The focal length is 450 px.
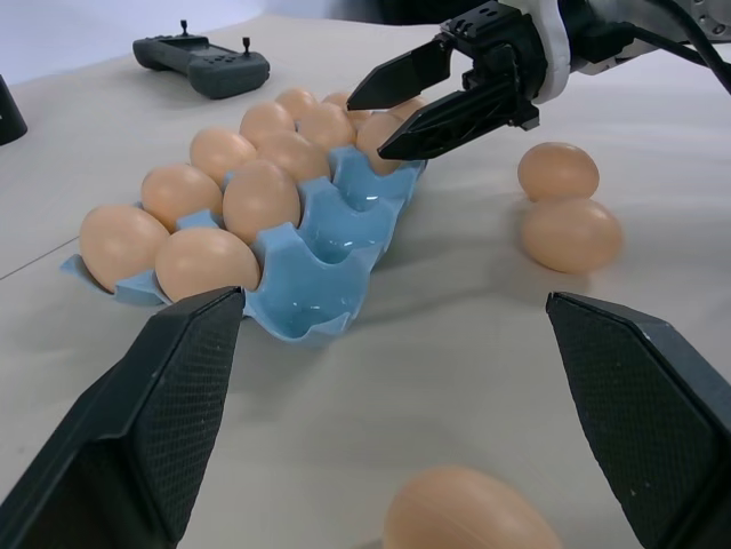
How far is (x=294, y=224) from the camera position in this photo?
20.9cm

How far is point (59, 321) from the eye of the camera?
0.20m

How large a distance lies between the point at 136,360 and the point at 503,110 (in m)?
0.21

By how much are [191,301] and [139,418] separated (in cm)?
3.2

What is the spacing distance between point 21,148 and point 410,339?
1.223ft

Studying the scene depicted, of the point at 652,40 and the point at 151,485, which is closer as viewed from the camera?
the point at 151,485

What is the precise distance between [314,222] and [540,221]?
0.352 feet

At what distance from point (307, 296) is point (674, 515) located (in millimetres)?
149

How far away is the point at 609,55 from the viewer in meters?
0.22

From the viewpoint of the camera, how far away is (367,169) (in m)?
0.25

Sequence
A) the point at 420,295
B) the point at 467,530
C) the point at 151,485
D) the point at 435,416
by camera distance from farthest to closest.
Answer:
1. the point at 420,295
2. the point at 435,416
3. the point at 467,530
4. the point at 151,485

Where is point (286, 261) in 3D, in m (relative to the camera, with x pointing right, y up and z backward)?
(-0.035, 0.007, -0.190)

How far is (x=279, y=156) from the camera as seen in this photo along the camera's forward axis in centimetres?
23.4

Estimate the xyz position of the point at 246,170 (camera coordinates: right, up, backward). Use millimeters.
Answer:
(-58, 50, -210)

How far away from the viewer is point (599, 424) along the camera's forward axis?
81 millimetres

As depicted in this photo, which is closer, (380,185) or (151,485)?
(151,485)

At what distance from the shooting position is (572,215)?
0.20 meters

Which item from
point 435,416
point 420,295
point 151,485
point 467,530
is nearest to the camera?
point 151,485

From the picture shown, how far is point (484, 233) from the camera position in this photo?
25.0 centimetres

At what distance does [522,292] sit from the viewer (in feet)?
0.70

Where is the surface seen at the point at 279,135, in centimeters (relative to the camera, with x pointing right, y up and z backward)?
(-4.8, 7.7, -24.2)

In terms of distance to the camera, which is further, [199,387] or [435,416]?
[435,416]

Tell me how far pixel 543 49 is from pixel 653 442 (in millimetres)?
207
